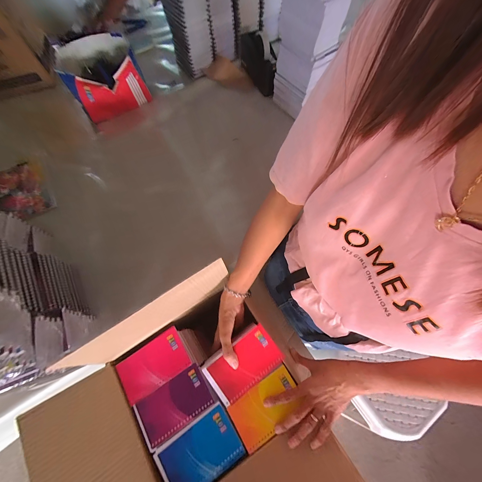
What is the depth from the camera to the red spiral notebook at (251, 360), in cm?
42.0
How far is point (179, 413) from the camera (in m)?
0.414
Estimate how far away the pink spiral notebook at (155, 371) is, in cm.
44.2
